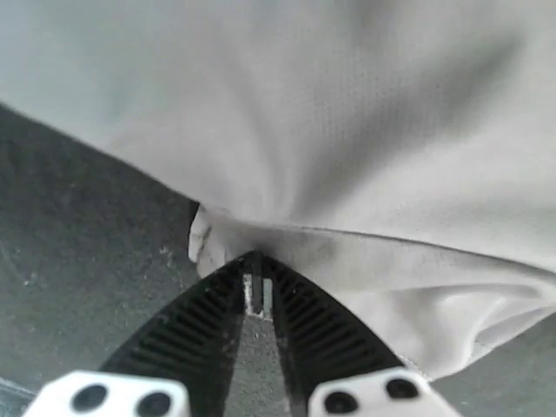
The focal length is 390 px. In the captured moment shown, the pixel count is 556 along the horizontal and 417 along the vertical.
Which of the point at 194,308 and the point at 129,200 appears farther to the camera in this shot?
the point at 129,200

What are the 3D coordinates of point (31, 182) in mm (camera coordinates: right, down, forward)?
(-90, -7, 147)

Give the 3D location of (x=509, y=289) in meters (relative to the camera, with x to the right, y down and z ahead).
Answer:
(0.079, 0.029, 0.132)

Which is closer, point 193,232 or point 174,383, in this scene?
point 174,383

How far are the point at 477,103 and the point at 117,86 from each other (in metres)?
0.101

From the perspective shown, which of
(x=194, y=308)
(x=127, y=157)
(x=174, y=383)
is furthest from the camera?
(x=127, y=157)

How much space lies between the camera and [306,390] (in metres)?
0.079

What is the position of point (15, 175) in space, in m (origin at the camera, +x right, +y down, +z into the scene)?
(-0.095, -0.010, 0.146)

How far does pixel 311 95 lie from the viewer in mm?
112

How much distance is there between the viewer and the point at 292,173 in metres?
0.125

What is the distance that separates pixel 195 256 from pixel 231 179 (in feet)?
0.148

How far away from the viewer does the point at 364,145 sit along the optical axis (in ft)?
0.381

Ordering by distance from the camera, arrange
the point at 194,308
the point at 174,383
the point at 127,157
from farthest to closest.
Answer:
1. the point at 127,157
2. the point at 194,308
3. the point at 174,383

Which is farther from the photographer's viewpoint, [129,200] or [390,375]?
[129,200]

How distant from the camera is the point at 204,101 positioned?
0.116 m

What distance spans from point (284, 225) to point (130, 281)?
0.275 ft

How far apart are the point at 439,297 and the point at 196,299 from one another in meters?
0.086

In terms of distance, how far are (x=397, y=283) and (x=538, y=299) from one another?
0.046m

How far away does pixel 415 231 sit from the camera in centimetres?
12.7

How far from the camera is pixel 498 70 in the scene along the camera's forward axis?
104mm

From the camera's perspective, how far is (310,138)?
0.118 m

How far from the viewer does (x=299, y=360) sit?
0.088 metres

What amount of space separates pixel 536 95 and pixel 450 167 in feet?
0.092
